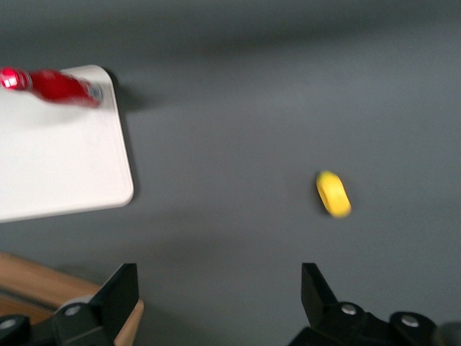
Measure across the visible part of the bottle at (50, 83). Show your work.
True span ≈ 4.6 cm
Edge pixels: (48, 101), (53, 70)
Apparent span = √((53 − 48)² + (101 − 70)²) = 31 px
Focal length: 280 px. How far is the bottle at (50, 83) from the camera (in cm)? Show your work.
Distance from the camera = focal length × true span ÷ apparent span = 280 × 4.6 ÷ 31 = 41.5 cm
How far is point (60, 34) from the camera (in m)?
0.514
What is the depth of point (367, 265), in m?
0.563
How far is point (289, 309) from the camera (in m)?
0.583
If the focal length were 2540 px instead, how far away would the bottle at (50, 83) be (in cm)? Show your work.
Distance from the camera = focal length × true span ÷ apparent span = 2540 × 4.6 ÷ 31 = 376.9 cm
